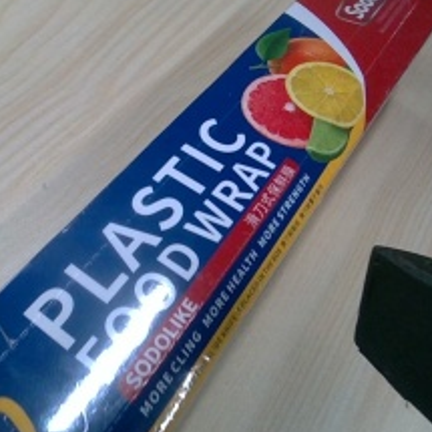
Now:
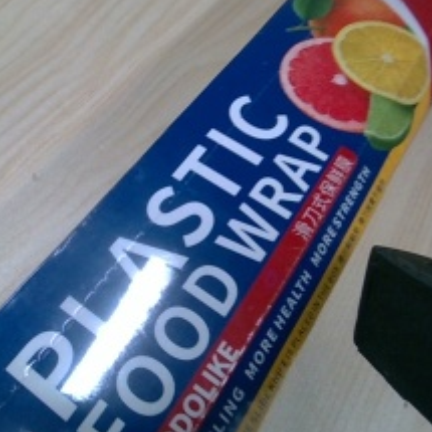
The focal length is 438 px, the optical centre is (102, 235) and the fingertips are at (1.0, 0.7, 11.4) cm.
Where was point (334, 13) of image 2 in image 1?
[288, 55]
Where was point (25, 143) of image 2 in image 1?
[36, 159]
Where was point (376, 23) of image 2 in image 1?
[322, 63]
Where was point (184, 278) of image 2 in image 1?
[158, 252]
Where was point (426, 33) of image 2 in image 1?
[363, 71]
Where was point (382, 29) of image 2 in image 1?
[327, 68]
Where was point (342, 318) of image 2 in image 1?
[302, 302]
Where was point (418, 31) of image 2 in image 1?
[356, 70]
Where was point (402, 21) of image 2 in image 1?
[344, 61]
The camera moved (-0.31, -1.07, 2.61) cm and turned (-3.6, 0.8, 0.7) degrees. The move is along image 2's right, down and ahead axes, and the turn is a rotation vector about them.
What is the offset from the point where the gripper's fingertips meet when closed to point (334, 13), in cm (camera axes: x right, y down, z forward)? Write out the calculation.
In image 1: (288, 55)
Lens distortion: small
Without the rotation = (288, 55) rotated by (3.6, -0.8, -0.7) degrees = (284, 21)
Disparity in x = 284 − 334 = -50 px
Pixels from centre = 284 − 102 = 182 px
Depth = (focal length × move right − pixels from centre × move ahead) ÷ disparity = (438 × (-0.31) − 182 × 2.61) ÷ (-50) = (-135.78 − 475.02) ÷ (-50) = -610.8 ÷ (-50) = 12.2 cm
Right of the camera = (x − centre x) × depth ÷ focal length = (334 − 102) × 12.2 ÷ 438 = 6.5 cm
Down from the camera = (y − centre y) × depth ÷ focal length = (13 − 235) × 12.2 ÷ 438 = -6.2 cm
Offset = (right, down, depth) − fingertips = (6.5, -6.2, 12.2) − (1.0, 0.7, 11.4) = (5.5, -6.9, 0.8) cm
If I closed now, would that point be between the fingertips? no
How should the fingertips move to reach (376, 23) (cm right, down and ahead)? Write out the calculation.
In image 1: (322, 63)
Lens distortion: small
Without the rotation = (322, 63) rotated by (3.6, -0.8, -0.7) degrees = (318, 29)
Disparity in x = 318 − 376 = -58 px
Pixels from centre = 318 − 102 = 216 px
Depth = (focal length × move right − pixels from centre × move ahead) ÷ disparity = (438 × (-0.31) − 216 × 2.61) ÷ (-58) = (-135.78 − 563.76) ÷ (-58) = -699.54 ÷ (-58) = 12.1 cm
Right of the camera = (x − centre x) × depth ÷ focal length = (376 − 102) × 12.1 ÷ 438 = 7.6 cm
Down from the camera = (y − centre y) × depth ÷ focal length = (23 − 235) × 12.1 ÷ 438 = -5.9 cm
Offset = (right, down, depth) − fingertips = (7.6, -5.9, 12.1) − (1.0, 0.7, 11.4) = (6.6, -6.6, 0.7) cm
If I closed now, would that point be between the fingertips? no
